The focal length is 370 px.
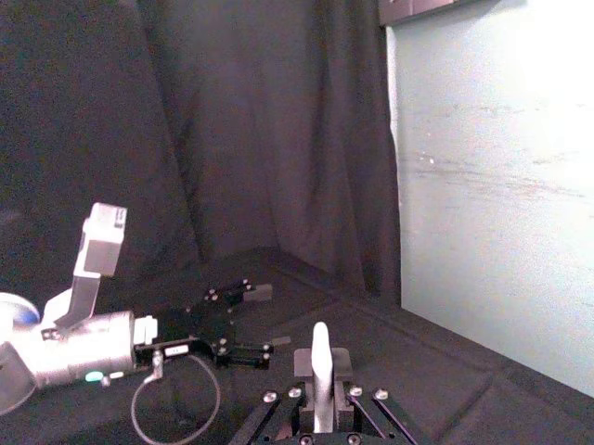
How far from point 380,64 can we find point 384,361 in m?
0.628

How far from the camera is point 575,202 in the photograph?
1.982 feet

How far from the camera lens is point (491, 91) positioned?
66.6cm

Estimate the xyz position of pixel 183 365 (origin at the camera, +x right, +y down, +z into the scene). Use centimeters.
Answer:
(-15.4, 19.5, 49.5)

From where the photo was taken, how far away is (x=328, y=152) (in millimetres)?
852

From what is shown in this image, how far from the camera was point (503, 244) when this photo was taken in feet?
2.368

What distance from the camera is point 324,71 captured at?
0.799 m

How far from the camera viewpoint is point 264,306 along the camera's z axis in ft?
2.079

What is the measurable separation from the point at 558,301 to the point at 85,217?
35.56 inches

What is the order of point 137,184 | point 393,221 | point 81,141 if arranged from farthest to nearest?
point 393,221
point 137,184
point 81,141

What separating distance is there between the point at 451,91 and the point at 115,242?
697 mm

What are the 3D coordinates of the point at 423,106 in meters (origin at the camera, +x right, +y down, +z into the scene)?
(0.274, -0.253, 0.786)

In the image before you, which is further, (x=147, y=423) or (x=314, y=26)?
(x=314, y=26)

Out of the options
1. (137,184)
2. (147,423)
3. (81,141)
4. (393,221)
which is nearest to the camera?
(147,423)

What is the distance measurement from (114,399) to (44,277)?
0.378 meters

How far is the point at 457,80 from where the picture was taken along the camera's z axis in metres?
0.711

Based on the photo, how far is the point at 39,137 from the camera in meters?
0.638

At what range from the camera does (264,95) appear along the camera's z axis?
78.0 centimetres

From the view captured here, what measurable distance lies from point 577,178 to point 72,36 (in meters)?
0.881

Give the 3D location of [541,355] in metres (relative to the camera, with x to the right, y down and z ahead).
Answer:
(0.486, 0.263, 0.718)

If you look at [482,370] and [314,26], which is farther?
[314,26]

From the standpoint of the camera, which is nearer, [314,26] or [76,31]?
[76,31]

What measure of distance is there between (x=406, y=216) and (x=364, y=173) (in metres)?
0.154
